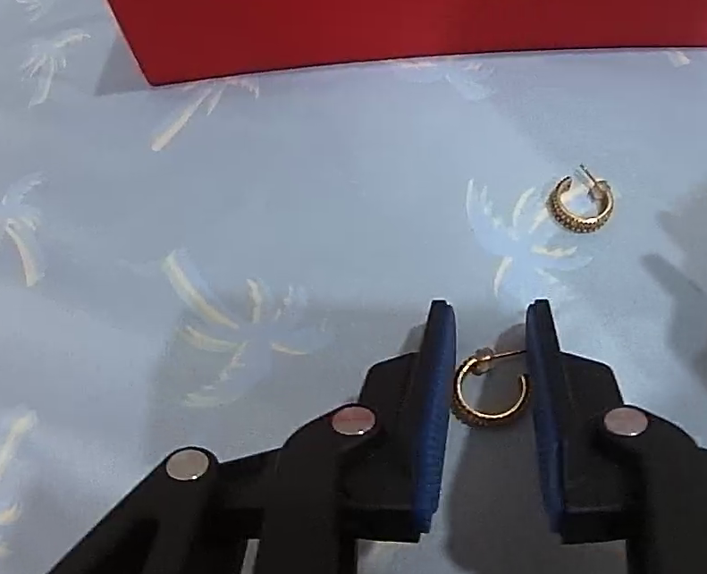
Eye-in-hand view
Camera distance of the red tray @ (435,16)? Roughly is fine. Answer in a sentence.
From the lens, the red tray @ (435,16) is about 0.16 m away.

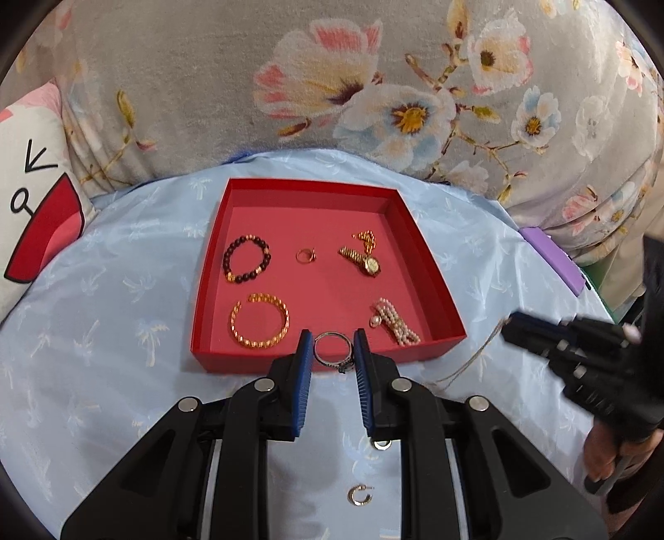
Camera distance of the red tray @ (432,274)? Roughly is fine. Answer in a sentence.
From the lens, the red tray @ (432,274) is about 0.27 m away.

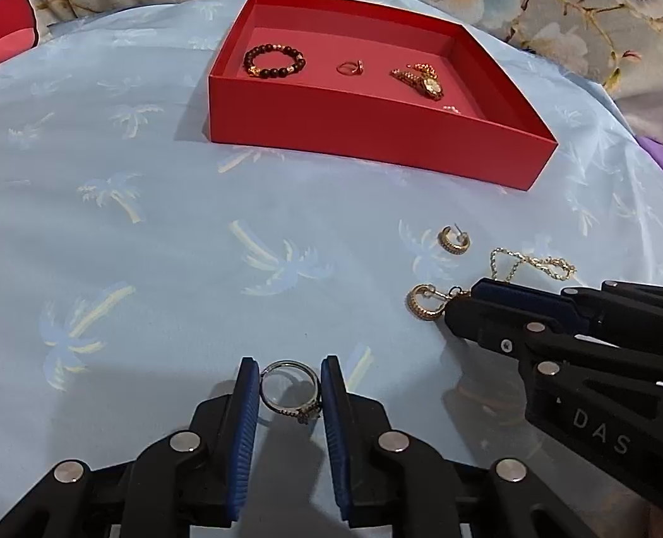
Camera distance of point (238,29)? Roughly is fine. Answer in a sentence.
From the lens, point (238,29) is about 0.27 m away.

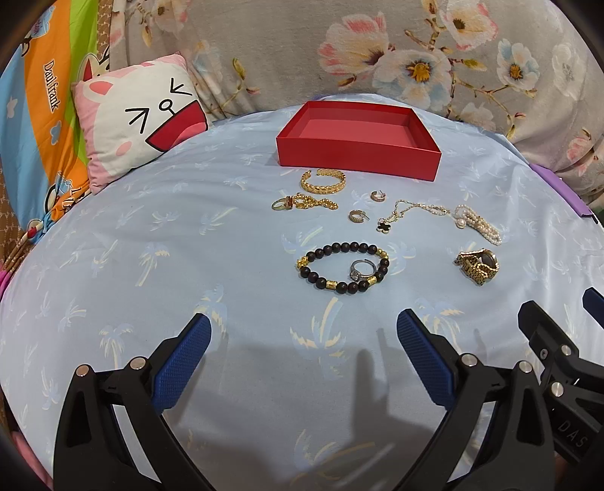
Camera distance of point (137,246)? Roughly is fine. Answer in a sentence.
From the lens, point (137,246) is about 0.22 m away.

